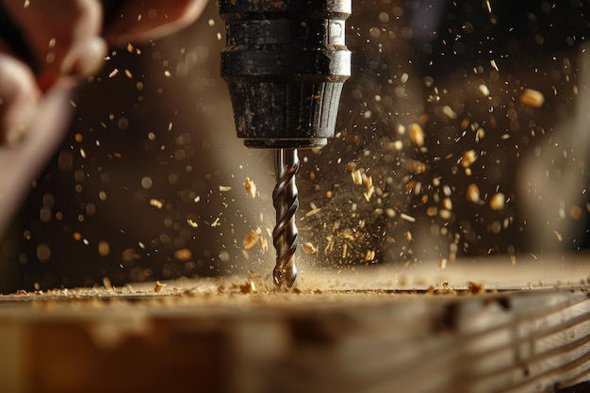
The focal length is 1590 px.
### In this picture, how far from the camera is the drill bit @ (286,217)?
54.0 cm

